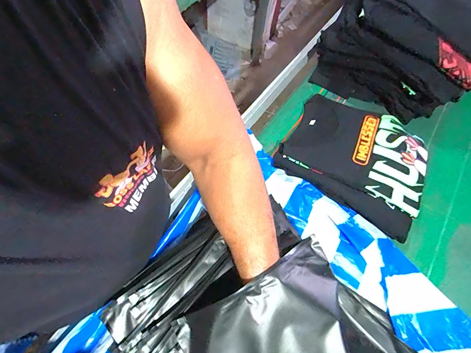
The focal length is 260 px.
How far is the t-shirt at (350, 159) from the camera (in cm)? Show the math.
Opposite edges: (291, 132), (419, 212)
Physical size ≈ 32.2 cm
Apparent size = √((419 − 291)² + (212 − 132)²) = 151 px
Distance from the camera = focal length × physical size / apparent size = 260 × 32.2 / 151 = 55.4 cm
